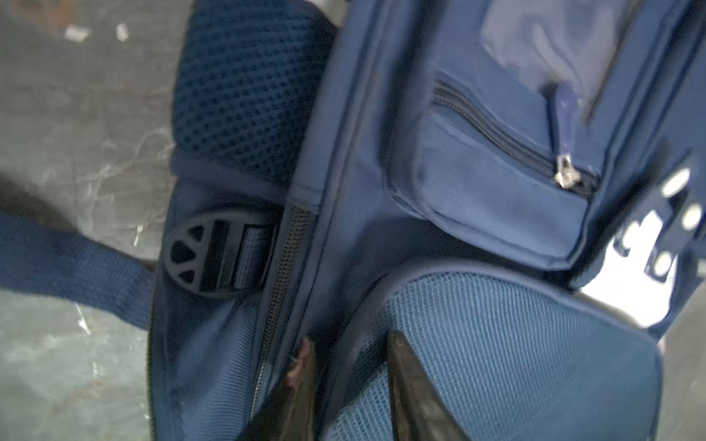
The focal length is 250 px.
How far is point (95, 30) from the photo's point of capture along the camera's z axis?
3.63 inches

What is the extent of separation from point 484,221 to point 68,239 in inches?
6.77

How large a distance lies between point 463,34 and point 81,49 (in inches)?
5.54

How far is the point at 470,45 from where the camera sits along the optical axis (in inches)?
3.53

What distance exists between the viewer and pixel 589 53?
111mm

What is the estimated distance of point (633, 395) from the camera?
0.570 feet

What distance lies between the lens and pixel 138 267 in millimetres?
112

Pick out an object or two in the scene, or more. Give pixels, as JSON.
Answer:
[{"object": "mesh pocket", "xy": [496, 363]}]

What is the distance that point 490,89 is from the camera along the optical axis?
96mm

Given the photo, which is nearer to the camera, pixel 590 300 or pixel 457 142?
pixel 457 142

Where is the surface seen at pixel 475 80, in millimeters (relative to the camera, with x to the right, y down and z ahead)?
(46, -46, 93)

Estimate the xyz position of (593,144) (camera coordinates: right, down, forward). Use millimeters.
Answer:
(119, -30, 121)

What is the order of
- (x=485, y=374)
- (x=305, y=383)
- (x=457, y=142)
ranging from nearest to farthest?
(x=305, y=383)
(x=457, y=142)
(x=485, y=374)

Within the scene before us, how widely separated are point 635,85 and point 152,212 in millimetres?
234

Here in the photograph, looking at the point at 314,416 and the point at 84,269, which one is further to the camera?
the point at 84,269

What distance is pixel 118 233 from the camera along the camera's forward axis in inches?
4.23

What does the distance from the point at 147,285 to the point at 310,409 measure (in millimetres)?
95

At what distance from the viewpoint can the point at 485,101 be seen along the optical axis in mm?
95
